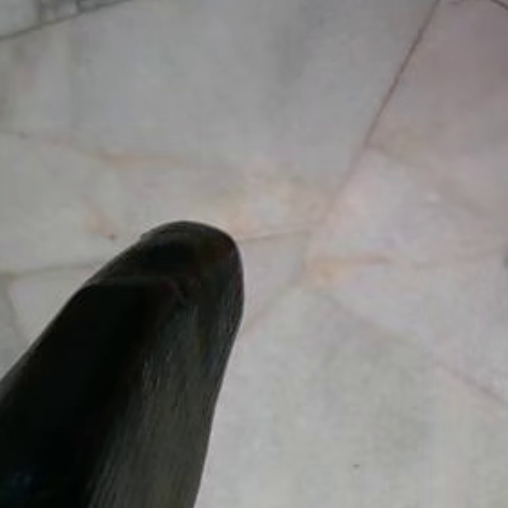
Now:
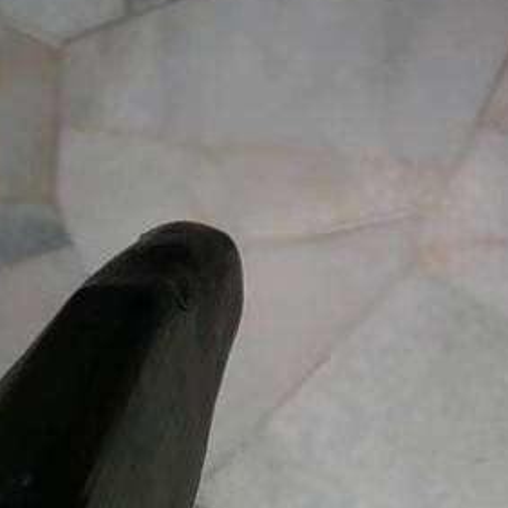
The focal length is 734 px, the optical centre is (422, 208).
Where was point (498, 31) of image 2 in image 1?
[386, 58]
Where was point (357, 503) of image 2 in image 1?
[242, 500]
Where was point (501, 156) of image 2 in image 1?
[386, 177]
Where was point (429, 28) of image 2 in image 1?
[321, 51]
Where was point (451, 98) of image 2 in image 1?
[340, 120]
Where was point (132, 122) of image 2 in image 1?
[41, 127]
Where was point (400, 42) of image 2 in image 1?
[294, 64]
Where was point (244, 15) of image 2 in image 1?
[149, 30]
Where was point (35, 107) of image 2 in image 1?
out of view
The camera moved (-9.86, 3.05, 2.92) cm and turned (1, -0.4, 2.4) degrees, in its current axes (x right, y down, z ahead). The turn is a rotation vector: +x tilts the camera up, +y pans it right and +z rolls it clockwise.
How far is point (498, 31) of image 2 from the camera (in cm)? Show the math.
In image 1: (386, 58)
Lens distortion: small
Corrected for the turn = (386, 58) rotated by (-1, 0.4, -2.4) degrees = (385, 73)
Shift in x = 385 - 498 = -113 px
Pixels from centre = 385 - 422 = -37 px
Depth = (focal length × move right - pixels from centre × move ahead) / shift = (734 × (-9.86) - (-37) × 2.92) / (-113) = (-7237.24 - (-108.04)) / (-113) = -7129.2 / (-113) = 63.1 cm
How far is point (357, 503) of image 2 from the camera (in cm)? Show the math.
In image 1: (242, 500)
Lens distortion: small
Corrected for the turn = (242, 500) rotated by (-1, 0.4, -2.4) degrees = (259, 522)
Shift in x = 259 - 357 = -98 px
Pixels from centre = 259 - 422 = -163 px
Depth = (focal length × move right - pixels from centre × move ahead) / shift = (734 × (-9.86) - (-163) × 2.92) / (-98) = (-7237.24 - (-475.96)) / (-98) = -6761.28 / (-98) = 69.0 cm
